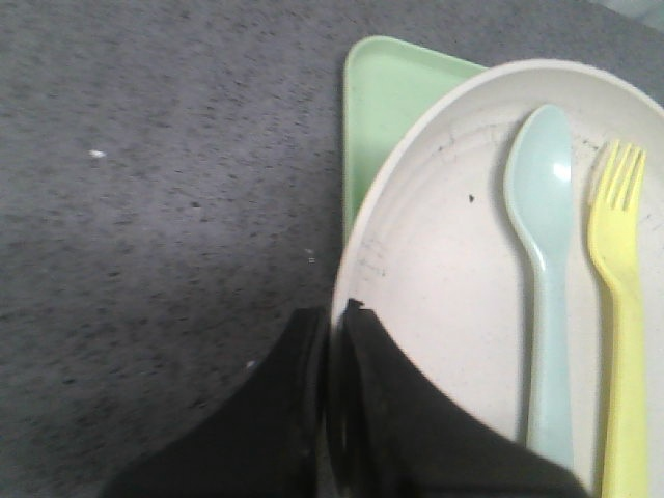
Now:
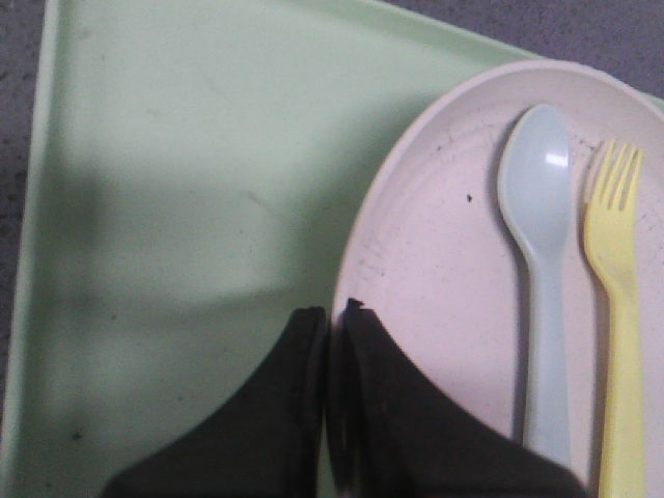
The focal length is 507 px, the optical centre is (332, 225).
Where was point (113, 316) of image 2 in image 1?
hidden
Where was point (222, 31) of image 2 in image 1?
[402, 88]
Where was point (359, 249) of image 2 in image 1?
moved
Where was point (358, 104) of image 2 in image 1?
hidden
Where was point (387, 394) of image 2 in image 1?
on the gripper
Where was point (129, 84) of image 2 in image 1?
[365, 113]
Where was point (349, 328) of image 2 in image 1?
on the gripper
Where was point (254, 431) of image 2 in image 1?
on the gripper
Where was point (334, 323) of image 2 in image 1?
on the gripper
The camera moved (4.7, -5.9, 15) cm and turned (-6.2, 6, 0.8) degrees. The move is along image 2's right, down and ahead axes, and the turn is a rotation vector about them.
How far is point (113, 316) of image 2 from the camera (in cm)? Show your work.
Match in image 1: hidden, so can't triangulate
Depth by eye ≈ 13.1 cm
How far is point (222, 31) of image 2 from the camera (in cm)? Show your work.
Match in image 1: (402, 88)
Lens distortion: small
Corrected for the turn = (402, 88) rotated by (6.2, -6, -0.8) degrees = (348, 28)
Disparity in x = 348 - 222 = 126 px
Pixels from centre = 348 - 332 = 16 px
Depth = (focal length · move right - pixels from centre · move ahead) / disparity = (507 · 4.7 - 16 · 15) / 126 = (2382.9 - 240) / 126 = 2142.9 / 126 = 17.0 cm
